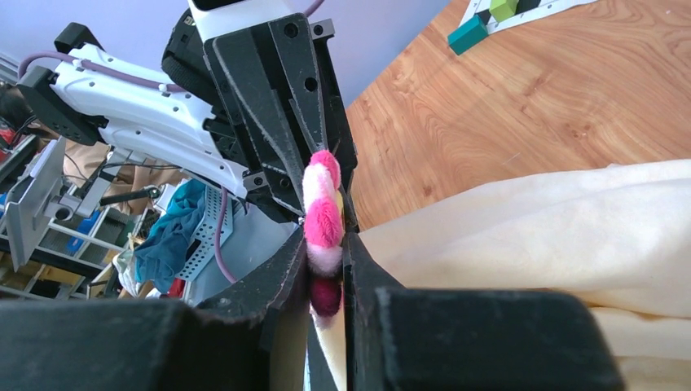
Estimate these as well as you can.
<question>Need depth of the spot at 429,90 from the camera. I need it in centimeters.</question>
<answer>54.0 centimeters</answer>
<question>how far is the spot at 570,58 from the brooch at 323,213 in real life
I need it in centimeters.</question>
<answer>39.3 centimeters</answer>
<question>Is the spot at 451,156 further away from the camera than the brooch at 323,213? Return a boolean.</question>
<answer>True</answer>
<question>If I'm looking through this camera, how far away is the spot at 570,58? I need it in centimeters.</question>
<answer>37.4 centimeters</answer>
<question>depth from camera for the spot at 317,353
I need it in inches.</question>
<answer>17.1 inches</answer>
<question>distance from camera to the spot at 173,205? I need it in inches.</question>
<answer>33.7 inches</answer>
